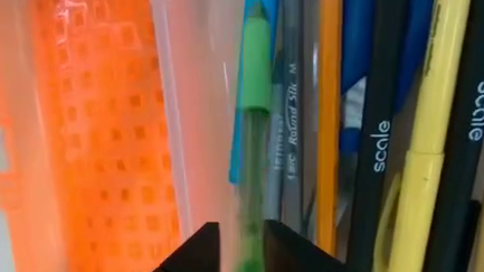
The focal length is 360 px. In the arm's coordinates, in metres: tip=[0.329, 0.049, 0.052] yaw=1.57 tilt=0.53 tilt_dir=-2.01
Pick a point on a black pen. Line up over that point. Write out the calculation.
Black pen: pixel (465, 121)
Spot straight below the gripper: (288, 208)
Gap right in the image ≈ 0.059 m
Gap up in the image ≈ 0.035 m
Image right, in the arm's axes = (cos(yaw), sin(yaw)) = (cos(1.57), sin(1.57)) = (0.001, 1.000)
Image up, in the arm's axes = (-sin(yaw), cos(yaw)) = (-1.000, 0.001)
Move = gap right · image right + gap up · image up = 0.059 · (0.001, 1.000) + 0.035 · (-1.000, 0.001) = (-0.035, 0.059) m
Goal = tip + move = (0.329, 0.049) + (-0.035, 0.059) = (0.294, 0.108) m
Distance to move = √((-0.035)² + 0.059²) = 0.069 m
Lined up to begin with (within 0.02 m)? 0.069 ≥ 0.02, so no
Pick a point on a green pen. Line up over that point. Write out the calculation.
Green pen: pixel (254, 132)
Spot straight below the gripper: (288, 208)
Gap right in the image ≈ -0.013 m
Gap up in the image ≈ 0.032 m
Image right, in the arm's axes = (cos(yaw), sin(yaw)) = (cos(1.57), sin(1.57)) = (0.001, 1.000)
Image up, in the arm's axes = (-sin(yaw), cos(yaw)) = (-1.000, 0.001)
Move = gap right · image right + gap up · image up = -0.013 · (0.001, 1.000) + 0.032 · (-1.000, 0.001) = (-0.032, -0.013) m
Goal = tip + move = (0.329, 0.049) + (-0.032, -0.013) = (0.297, 0.036) m
Distance to move = √((-0.032)² + (-0.013)²) = 0.035 m
Lined up to begin with (within 0.02 m)? 0.035 ≥ 0.02, so no
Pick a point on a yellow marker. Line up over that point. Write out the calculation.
Yellow marker: pixel (449, 13)
Spot straight below the gripper: (288, 208)
Gap right in the image ≈ 0.052 m
Gap up in the image ≈ 0.067 m
Image right, in the arm's axes = (cos(yaw), sin(yaw)) = (cos(1.57), sin(1.57)) = (0.001, 1.000)
Image up, in the arm's axes = (-sin(yaw), cos(yaw)) = (-1.000, 0.001)
Move = gap right · image right + gap up · image up = 0.052 · (0.001, 1.000) + 0.067 · (-1.000, 0.001) = (-0.067, 0.052) m
Goal = tip + move = (0.329, 0.049) + (-0.067, 0.052) = (0.262, 0.101) m
Distance to move = √((-0.067)² + 0.052²) = 0.085 m
Lined up to begin with (within 0.02 m)? 0.085 ≥ 0.02, so no
